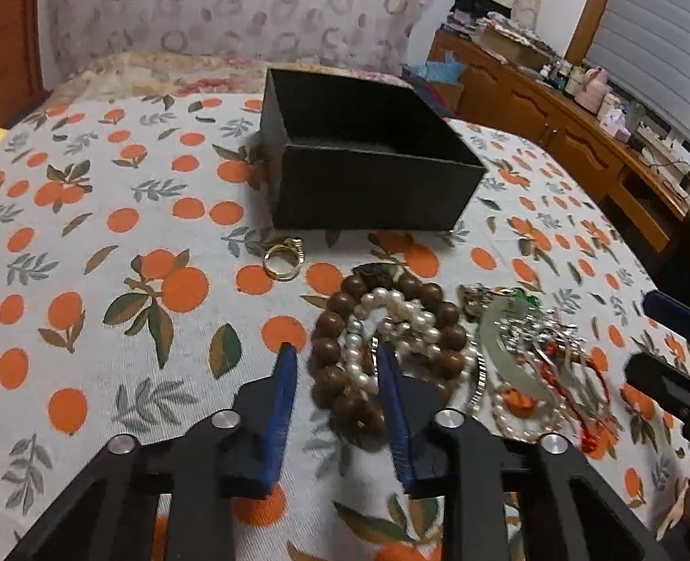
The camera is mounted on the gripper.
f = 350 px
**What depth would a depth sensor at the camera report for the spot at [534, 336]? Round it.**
~18 cm.

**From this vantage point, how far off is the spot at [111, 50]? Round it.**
~133 cm.

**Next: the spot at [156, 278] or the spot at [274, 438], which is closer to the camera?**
The spot at [274, 438].

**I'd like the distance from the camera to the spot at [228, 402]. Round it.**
~13 cm.

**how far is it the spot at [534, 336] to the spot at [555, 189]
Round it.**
~28 cm.

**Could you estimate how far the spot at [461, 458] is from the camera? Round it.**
~7 cm.

